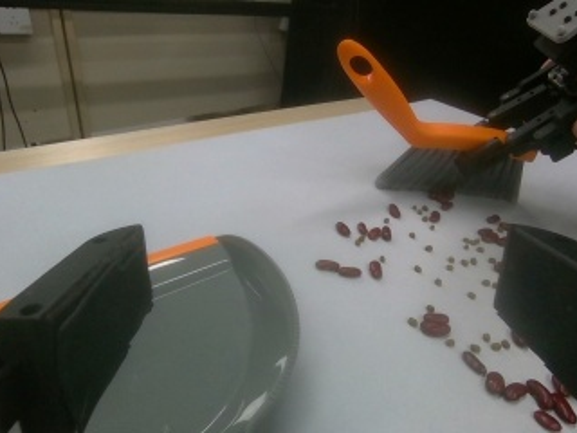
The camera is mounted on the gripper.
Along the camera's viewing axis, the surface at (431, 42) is 3.8 feet out.
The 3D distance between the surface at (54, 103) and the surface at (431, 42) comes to 3.9 feet.
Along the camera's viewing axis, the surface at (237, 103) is 5.6 feet out.
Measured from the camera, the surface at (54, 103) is 4.1 feet away.
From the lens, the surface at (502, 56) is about 3.2 feet away.
